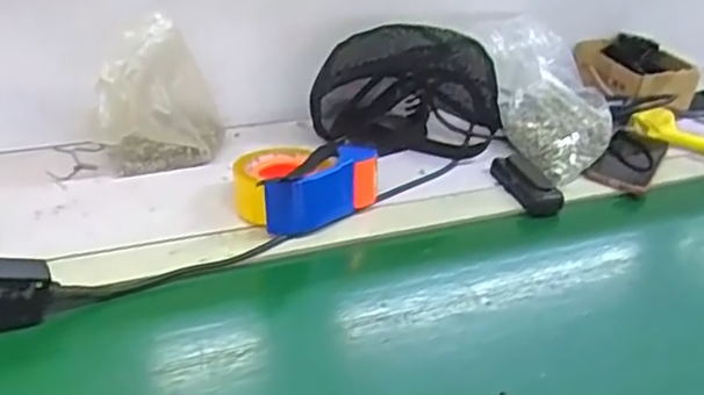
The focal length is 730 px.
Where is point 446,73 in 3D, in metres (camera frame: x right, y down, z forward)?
(0.132, -0.173, 1.017)

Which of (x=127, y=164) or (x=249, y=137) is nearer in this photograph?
(x=127, y=164)

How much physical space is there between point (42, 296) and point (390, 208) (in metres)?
0.39

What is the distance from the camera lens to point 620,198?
3.034 feet

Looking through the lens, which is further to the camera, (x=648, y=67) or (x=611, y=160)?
(x=648, y=67)

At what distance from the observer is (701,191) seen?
1.00 m

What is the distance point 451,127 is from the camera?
100.9cm

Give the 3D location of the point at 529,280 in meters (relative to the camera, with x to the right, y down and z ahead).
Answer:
(0.184, 0.086, 0.757)

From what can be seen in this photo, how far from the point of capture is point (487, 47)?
37.42 inches

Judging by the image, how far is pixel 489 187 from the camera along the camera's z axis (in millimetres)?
894

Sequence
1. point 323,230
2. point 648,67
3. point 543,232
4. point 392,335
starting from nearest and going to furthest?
1. point 392,335
2. point 323,230
3. point 543,232
4. point 648,67

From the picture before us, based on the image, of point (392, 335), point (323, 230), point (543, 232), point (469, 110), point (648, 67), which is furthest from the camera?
point (648, 67)

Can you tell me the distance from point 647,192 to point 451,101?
28.3 centimetres

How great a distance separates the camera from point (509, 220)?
87.0cm

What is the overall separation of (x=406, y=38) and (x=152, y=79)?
1.028 ft

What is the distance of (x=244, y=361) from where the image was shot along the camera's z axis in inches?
24.32

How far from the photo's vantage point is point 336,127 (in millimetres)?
968

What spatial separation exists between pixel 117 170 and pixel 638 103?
0.73 metres

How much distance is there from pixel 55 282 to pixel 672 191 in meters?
0.75

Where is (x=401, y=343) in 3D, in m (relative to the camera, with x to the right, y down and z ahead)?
(0.046, 0.137, 0.683)

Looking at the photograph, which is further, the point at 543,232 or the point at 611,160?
the point at 611,160

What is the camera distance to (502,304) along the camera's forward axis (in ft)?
2.35

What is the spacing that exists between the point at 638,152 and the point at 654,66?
0.546ft
